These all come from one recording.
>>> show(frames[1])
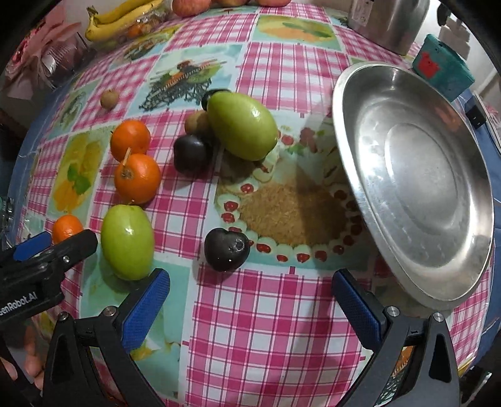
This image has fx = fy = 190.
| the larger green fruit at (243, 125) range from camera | 102 mm |
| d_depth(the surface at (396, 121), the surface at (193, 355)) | 26 mm |
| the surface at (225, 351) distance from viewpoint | 105 mm |
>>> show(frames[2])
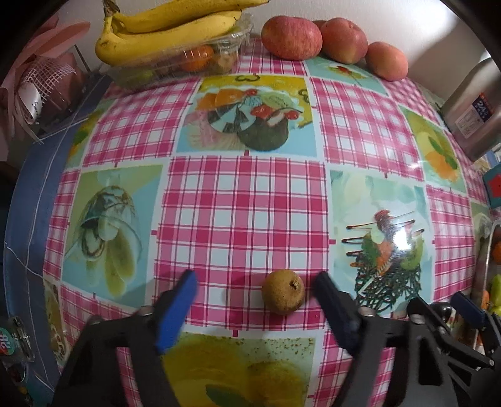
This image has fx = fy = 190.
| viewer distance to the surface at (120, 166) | 141 mm |
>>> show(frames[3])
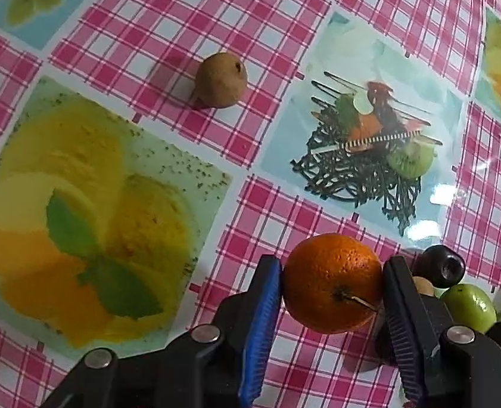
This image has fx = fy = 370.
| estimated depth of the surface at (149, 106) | 171 mm |
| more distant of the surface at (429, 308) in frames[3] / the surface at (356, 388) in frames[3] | the surface at (356, 388) in frames[3] |
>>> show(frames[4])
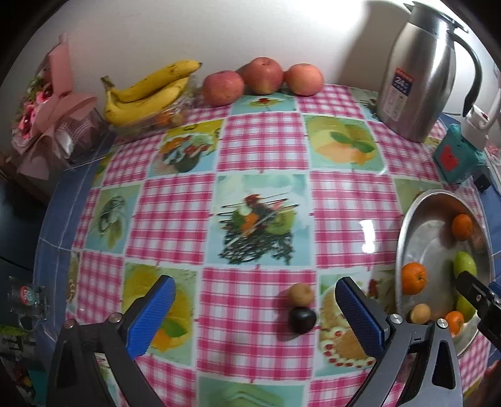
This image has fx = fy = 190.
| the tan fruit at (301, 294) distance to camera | 162 mm |
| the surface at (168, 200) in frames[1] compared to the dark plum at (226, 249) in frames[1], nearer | the dark plum at (226, 249) in frames[1] |
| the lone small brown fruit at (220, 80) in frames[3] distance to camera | 159 mm |
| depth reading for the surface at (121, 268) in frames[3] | 160 mm |
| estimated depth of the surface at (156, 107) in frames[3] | 172 mm |
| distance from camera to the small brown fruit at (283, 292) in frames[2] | 98 mm |
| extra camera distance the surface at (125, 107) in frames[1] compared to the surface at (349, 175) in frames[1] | 68 mm |
